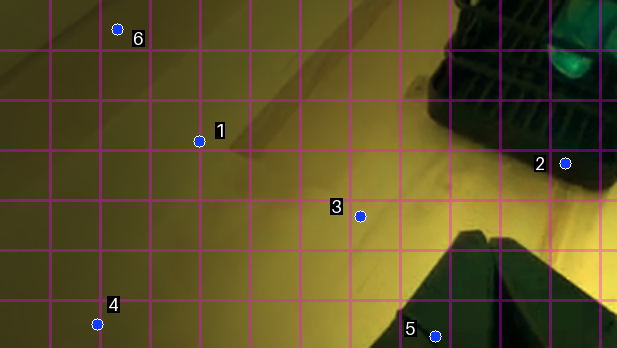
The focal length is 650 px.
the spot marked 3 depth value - 21.3 centimetres
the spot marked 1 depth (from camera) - 23.6 centimetres
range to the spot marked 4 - 18.8 centimetres
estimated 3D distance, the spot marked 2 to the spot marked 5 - 17.0 centimetres
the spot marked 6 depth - 27.9 centimetres
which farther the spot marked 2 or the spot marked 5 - The spot marked 2
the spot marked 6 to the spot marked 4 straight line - 13.6 centimetres
